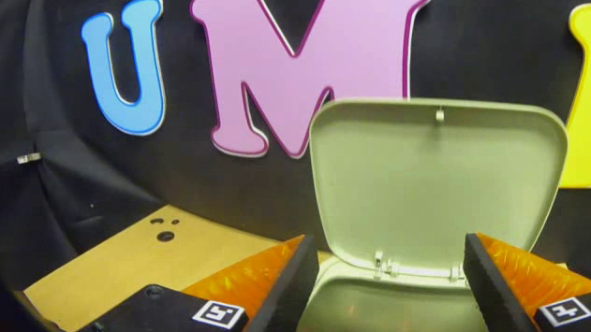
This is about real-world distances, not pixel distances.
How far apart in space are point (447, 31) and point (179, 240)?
0.812m

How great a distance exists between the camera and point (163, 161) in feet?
2.175

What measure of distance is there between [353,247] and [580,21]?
35.7 centimetres

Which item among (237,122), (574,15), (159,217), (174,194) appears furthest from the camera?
(159,217)

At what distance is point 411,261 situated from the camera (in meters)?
0.247

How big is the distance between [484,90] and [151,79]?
0.546 m

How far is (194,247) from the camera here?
0.740 metres

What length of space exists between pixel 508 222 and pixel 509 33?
22.2cm

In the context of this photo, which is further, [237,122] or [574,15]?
[237,122]

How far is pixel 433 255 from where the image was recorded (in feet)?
0.765

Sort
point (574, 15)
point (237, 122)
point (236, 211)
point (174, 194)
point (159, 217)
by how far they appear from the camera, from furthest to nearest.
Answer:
1. point (159, 217)
2. point (174, 194)
3. point (236, 211)
4. point (237, 122)
5. point (574, 15)

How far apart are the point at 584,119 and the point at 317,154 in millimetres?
316

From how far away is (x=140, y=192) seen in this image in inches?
35.70

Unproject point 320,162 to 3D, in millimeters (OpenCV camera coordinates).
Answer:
(19, -3, 231)

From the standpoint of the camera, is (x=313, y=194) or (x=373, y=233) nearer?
(x=373, y=233)

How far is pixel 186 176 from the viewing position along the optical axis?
0.655m

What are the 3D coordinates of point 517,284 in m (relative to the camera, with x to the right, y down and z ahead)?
(0.075, 0.057, 0.082)

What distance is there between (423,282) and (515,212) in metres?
0.110

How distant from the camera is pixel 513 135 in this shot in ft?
0.498

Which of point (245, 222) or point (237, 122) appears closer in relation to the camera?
point (237, 122)

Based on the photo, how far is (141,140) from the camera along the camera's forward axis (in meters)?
0.640

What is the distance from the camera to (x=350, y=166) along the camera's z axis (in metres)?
0.221

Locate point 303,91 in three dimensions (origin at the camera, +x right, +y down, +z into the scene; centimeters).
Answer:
(0.9, -10.9, 37.9)
